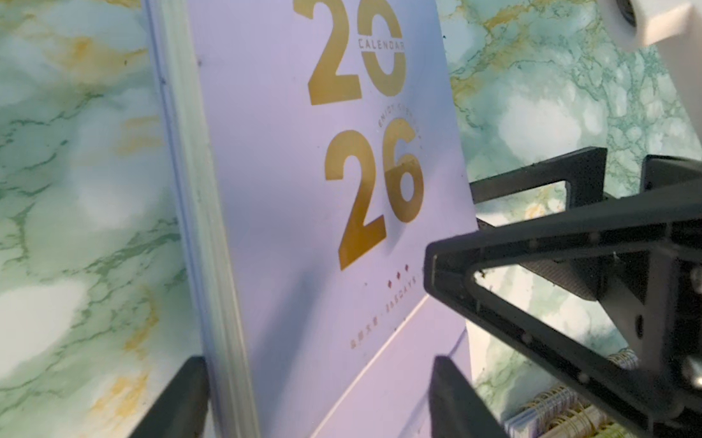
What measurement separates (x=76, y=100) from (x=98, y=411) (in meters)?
0.097

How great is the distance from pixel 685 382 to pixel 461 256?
0.058 m

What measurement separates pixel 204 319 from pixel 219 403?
17 millimetres

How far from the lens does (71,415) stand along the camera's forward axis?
142 mm

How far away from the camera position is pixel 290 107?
0.111 metres

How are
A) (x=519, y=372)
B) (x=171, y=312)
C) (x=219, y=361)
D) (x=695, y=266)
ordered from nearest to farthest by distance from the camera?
1. (x=219, y=361)
2. (x=695, y=266)
3. (x=171, y=312)
4. (x=519, y=372)

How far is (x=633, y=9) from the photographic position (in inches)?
5.64

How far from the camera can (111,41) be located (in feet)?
0.427

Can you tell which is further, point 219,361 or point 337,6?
point 337,6

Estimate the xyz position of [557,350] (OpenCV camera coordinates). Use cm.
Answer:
(5.8, 3.3, 13.6)

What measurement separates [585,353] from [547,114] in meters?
0.182

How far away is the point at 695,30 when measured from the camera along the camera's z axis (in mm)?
138

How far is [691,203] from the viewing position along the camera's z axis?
11.3 cm

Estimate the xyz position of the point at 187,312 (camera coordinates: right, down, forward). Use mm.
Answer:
(-60, 31, 159)

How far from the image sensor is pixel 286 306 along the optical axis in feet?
0.362

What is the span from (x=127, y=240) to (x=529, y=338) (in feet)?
0.429

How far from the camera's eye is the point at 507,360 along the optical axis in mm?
275

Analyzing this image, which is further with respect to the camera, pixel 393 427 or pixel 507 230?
pixel 393 427

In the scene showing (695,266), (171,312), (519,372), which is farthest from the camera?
(519,372)

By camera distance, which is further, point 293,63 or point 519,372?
point 519,372

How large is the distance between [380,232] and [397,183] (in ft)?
0.071

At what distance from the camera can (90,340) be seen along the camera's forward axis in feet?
0.466

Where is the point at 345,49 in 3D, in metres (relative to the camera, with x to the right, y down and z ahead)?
(-0.002, -0.052, 0.134)
